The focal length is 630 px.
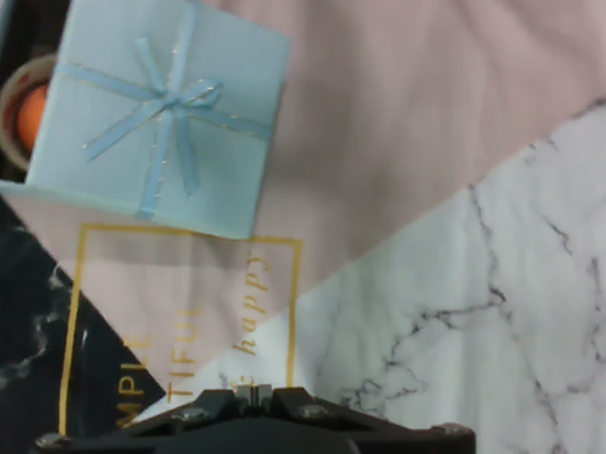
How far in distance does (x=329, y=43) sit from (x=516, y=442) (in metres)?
0.350

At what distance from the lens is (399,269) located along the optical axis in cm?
51.0

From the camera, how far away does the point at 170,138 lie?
42.0cm

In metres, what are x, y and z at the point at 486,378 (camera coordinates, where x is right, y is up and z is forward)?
(0.144, -0.119, 0.508)

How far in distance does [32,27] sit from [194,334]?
0.260 m

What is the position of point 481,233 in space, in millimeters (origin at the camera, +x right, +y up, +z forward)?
(144, -5, 522)

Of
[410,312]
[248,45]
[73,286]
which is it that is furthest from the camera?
[410,312]

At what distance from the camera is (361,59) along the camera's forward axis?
0.524 m

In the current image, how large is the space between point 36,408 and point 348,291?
0.831 ft

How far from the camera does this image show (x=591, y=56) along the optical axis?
549 mm

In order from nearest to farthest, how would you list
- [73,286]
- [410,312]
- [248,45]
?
[248,45], [73,286], [410,312]

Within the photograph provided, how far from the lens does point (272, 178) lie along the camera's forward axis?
50.6 cm

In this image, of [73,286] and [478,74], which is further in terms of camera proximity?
[478,74]

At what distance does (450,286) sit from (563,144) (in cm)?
15.4

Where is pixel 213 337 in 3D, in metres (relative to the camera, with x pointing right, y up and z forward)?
(-0.069, -0.086, 0.486)

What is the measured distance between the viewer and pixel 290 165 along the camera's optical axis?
509mm

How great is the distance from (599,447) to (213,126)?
15.35 inches

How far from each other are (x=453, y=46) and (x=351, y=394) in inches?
11.71

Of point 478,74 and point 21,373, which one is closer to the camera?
point 21,373

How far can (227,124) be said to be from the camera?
435mm

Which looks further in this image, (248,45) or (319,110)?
(319,110)

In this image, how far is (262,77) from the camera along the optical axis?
0.447m

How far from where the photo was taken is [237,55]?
1.443 ft
